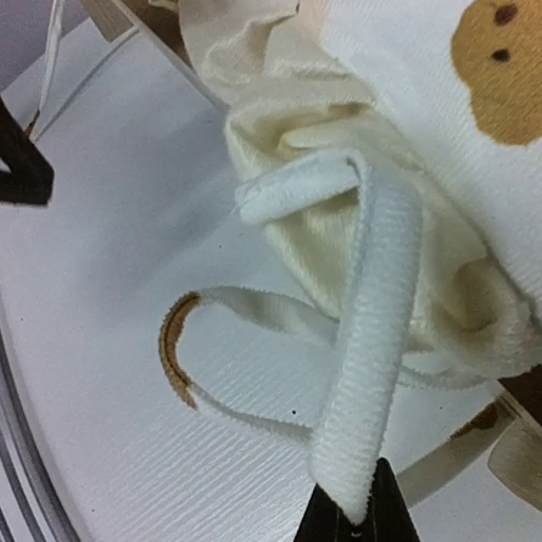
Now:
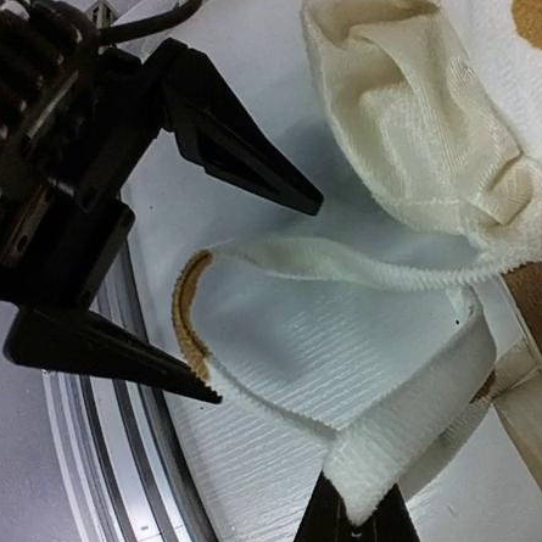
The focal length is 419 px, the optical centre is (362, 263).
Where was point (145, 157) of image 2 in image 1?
[13, 264]
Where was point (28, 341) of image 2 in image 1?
moved
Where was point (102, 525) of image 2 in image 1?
out of view
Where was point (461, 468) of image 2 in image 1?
hidden
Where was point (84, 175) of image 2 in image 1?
out of view
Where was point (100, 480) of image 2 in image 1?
out of view
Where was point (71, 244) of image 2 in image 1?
out of view
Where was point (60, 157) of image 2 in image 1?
out of view
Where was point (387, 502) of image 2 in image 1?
on the gripper
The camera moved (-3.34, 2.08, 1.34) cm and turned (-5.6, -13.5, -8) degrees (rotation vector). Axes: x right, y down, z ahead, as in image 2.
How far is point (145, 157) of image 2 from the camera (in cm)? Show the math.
Same point in image 1: (13, 264)
Lens distortion: too large to triangulate
Depth ≈ 27.7 cm
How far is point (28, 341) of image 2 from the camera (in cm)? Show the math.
Same point in image 1: it moved, so can't triangulate
Depth ≈ 10.6 cm
